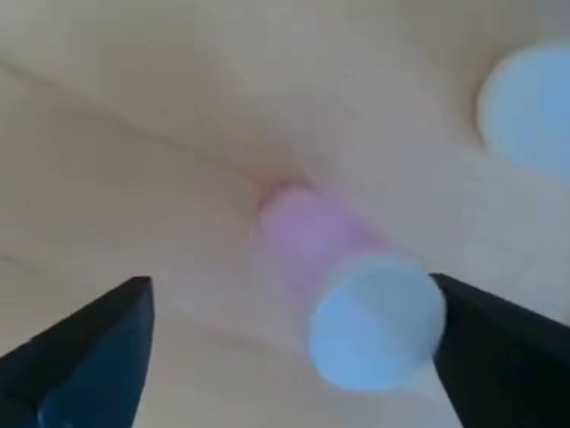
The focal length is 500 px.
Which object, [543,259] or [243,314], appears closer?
[243,314]

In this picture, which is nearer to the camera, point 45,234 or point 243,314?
point 45,234

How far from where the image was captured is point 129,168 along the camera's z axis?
133mm

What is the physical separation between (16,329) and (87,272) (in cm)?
2.7

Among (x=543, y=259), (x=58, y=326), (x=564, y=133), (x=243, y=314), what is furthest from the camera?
(x=543, y=259)

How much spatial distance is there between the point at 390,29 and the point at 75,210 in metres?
0.10

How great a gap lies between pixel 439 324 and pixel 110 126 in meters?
0.09

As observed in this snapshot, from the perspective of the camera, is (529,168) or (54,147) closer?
(54,147)

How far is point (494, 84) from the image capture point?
14.9 cm

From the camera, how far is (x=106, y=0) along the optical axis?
0.12 m

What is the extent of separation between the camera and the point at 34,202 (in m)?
0.13

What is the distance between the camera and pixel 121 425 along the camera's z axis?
8.5 centimetres

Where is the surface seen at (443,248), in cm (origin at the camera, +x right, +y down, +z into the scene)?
(5.2, 1.1, 16.8)

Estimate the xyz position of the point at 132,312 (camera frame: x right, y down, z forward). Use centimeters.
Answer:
(-2.8, 1.8, 8.7)

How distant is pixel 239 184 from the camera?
143 mm

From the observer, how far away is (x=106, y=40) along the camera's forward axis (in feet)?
0.40

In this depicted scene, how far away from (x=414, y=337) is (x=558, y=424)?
30mm

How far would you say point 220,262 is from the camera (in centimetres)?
14.8

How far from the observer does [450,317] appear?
0.319ft

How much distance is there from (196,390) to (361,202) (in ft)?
0.27

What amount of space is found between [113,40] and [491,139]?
110mm

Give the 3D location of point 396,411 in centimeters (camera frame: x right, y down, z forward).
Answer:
(4.0, 7.3, 18.4)

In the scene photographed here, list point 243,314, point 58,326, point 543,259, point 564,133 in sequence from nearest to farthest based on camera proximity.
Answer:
point 58,326, point 564,133, point 243,314, point 543,259
